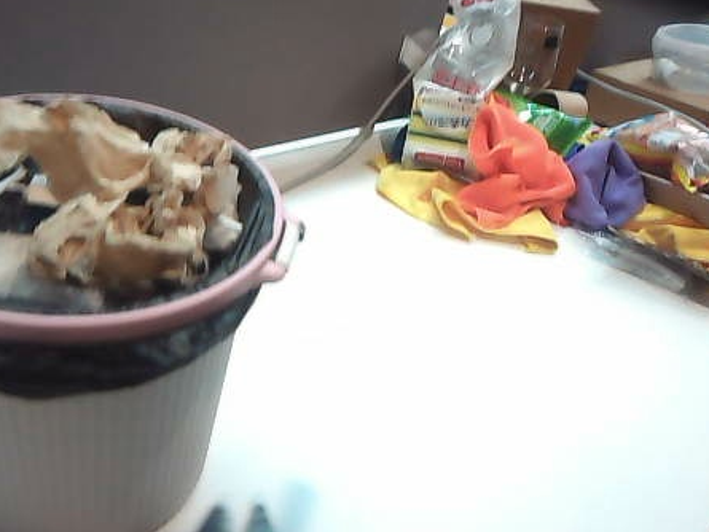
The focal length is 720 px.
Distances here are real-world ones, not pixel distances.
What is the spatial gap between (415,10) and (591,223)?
15.65 inches

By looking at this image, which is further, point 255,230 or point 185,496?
point 185,496

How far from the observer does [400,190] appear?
101.5 cm

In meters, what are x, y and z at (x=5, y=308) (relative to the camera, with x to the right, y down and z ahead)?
(-0.170, 0.021, 0.345)

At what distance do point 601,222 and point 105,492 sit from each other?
2.551 feet

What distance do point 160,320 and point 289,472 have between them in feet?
0.971

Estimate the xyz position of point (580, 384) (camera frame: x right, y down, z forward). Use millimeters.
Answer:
(237, 124, 782)

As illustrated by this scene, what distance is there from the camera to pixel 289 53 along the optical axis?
0.941 m

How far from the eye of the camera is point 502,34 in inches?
40.73

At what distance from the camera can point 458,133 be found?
101.5 centimetres

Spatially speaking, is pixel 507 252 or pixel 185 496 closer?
pixel 185 496

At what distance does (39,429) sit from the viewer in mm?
415

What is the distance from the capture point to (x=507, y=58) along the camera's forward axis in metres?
1.052

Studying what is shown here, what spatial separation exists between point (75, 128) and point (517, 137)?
2.352 ft

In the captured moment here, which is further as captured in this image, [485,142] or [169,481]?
[485,142]

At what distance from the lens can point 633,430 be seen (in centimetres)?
74.4

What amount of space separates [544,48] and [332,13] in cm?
33.7

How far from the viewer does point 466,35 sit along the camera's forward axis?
1.050 m

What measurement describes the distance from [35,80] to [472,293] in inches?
21.29

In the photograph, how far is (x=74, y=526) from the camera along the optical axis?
493 mm

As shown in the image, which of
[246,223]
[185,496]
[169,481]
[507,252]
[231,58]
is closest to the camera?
[246,223]

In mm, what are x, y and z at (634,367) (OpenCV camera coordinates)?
(308, 111, 825)

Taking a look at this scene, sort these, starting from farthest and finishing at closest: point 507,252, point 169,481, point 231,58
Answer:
point 507,252
point 231,58
point 169,481
